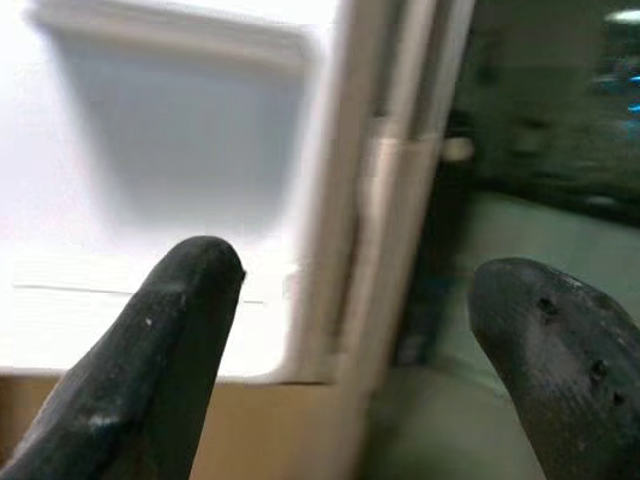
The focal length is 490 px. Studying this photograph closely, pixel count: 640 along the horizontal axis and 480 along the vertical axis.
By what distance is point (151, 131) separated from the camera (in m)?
0.304

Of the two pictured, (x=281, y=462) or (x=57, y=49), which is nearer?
(x=57, y=49)

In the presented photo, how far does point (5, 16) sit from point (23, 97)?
0.044 meters

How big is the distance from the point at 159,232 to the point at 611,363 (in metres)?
0.298

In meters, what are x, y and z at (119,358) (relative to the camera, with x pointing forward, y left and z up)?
(0.061, 0.025, -0.015)

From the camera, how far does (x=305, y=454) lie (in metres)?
0.915

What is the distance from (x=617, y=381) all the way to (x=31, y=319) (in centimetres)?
31.7

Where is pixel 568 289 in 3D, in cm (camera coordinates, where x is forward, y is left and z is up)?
(7.7, -3.9, -0.8)

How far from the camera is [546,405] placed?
0.075 meters

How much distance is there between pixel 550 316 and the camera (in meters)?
0.075

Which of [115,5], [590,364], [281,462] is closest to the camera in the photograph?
[590,364]

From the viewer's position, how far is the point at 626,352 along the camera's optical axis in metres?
0.063

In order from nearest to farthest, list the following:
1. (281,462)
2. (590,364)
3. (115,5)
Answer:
(590,364)
(115,5)
(281,462)

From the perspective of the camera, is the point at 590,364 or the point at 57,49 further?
the point at 57,49

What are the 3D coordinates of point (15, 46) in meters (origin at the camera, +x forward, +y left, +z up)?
(0.276, 0.174, 0.111)

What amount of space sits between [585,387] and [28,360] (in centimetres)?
29.2

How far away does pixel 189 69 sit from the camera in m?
0.292

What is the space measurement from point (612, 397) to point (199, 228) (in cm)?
29.0

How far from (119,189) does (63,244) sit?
0.169 feet

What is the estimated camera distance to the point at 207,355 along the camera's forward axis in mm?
81

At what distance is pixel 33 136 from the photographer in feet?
0.969

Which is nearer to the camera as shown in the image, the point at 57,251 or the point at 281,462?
the point at 57,251

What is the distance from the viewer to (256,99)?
30.1 centimetres
